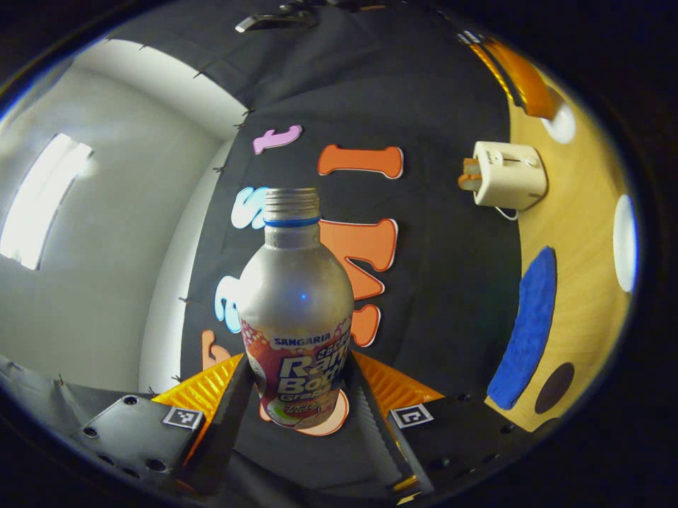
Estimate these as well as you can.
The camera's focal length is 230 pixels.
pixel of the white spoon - No white spoon in this image.
bottle (x, y) - (294, 310)
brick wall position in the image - No brick wall in view.
